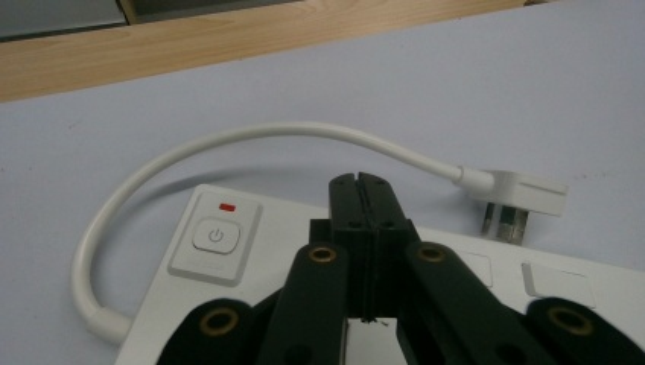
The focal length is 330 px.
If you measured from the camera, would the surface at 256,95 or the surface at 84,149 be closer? The surface at 84,149
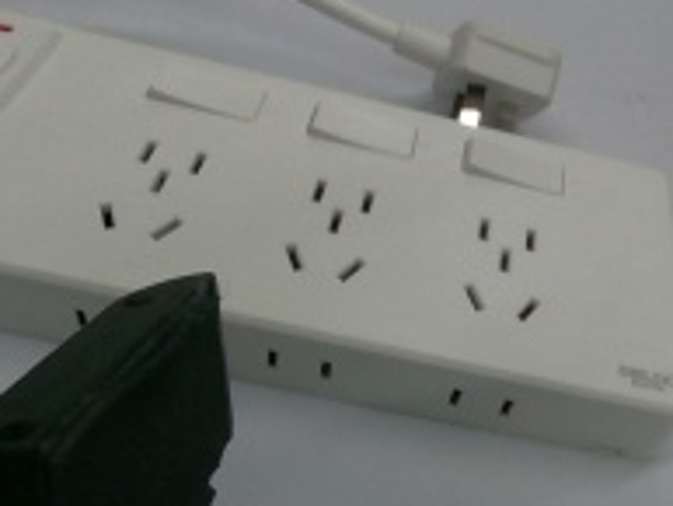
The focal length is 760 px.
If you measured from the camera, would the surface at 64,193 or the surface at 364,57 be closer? The surface at 64,193
